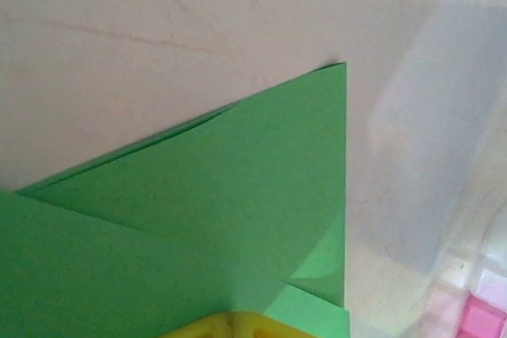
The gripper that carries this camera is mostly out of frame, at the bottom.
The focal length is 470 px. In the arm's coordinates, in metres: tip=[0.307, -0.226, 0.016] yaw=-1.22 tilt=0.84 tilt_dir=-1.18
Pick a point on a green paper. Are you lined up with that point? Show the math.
Green paper: pixel (30, 288)
Going straight down, the gripper lands at: (226, 332)
Error right in the image ≈ -0.035 m
Error up in the image ≈ 0.033 m
Image right, in the arm's axes = (cos(yaw), sin(yaw)) = (cos(-1.22), sin(-1.22)) = (0.344, -0.939)
Image up, in the arm's axes = (-sin(yaw), cos(yaw)) = (0.939, 0.344)
Move = error right × image right + error up × image up = -0.035 × (0.344, -0.939) + 0.033 × (0.939, 0.344) = (0.019, 0.044) m
New position = tip + move = (0.307, -0.226) + (0.019, 0.044) = (0.326, -0.182) m
Length of the move = √(0.019² + 0.044²) = 0.048 m
Lined up (within 0.02 m)? 0.048 ≥ 0.02, so no
